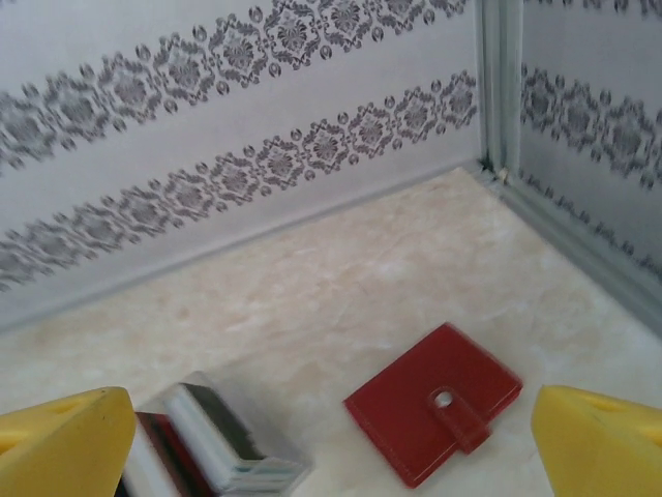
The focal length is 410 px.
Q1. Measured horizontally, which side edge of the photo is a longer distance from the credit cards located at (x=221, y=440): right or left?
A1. right

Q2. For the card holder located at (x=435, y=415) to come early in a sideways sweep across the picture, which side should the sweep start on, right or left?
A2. right

